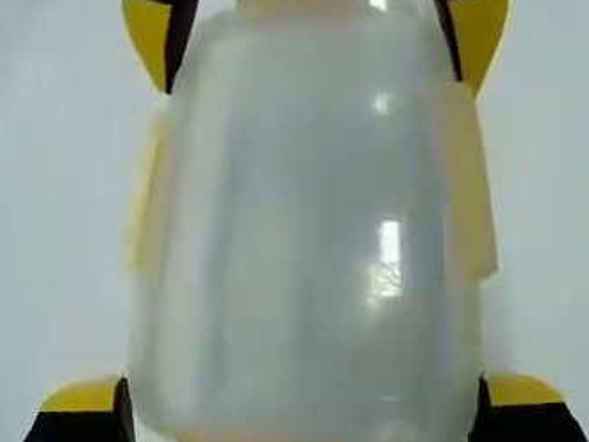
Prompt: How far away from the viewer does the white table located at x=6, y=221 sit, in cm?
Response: 24 cm

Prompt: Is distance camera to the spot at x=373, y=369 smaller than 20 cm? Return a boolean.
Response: true

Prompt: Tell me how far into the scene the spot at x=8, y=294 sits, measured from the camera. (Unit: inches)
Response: 9 in

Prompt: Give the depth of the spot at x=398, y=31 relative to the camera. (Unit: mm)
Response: 162 mm

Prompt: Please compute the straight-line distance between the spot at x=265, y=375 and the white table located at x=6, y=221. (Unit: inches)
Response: 10 in

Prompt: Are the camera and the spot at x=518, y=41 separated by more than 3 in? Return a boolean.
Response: true

